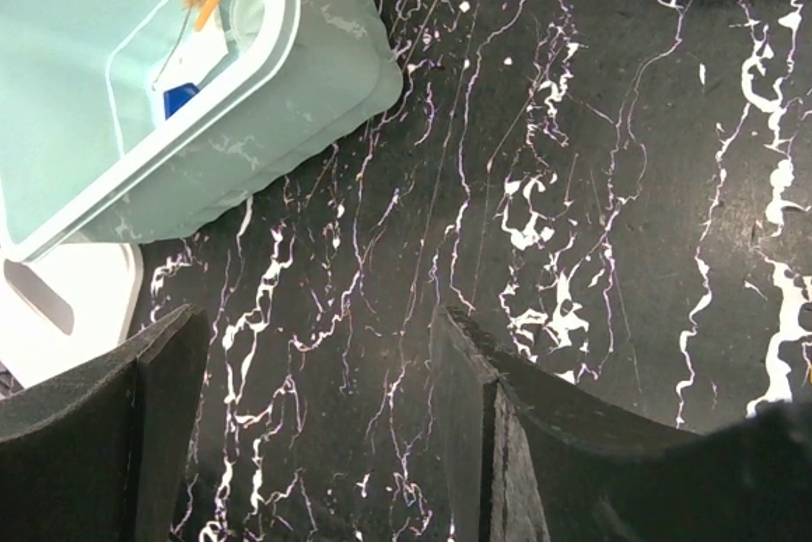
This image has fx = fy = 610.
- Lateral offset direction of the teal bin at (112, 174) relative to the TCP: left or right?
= left
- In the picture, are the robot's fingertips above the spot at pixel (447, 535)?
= yes
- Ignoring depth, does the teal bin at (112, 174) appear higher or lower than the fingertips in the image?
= higher
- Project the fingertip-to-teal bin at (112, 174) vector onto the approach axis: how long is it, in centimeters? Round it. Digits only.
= 17
